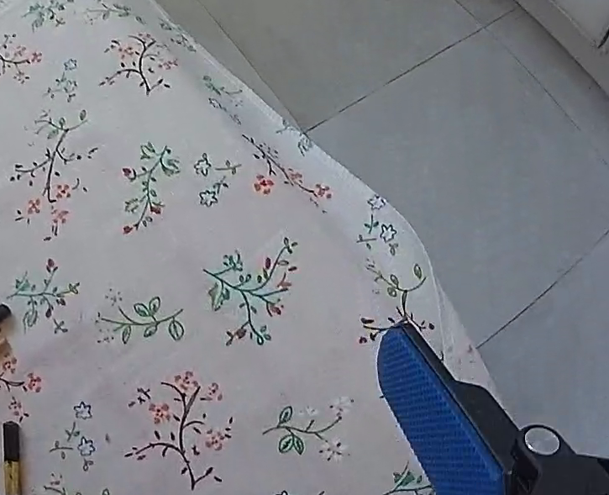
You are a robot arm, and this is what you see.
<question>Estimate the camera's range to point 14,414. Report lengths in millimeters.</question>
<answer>232</answer>
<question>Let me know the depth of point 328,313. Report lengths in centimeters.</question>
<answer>24.7</answer>
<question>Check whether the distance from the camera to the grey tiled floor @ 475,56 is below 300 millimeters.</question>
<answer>No</answer>
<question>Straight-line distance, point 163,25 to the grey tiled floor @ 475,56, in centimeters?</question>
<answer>43.0</answer>
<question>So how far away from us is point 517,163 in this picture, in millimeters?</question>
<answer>564</answer>
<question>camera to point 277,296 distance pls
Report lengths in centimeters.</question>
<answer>25.0</answer>
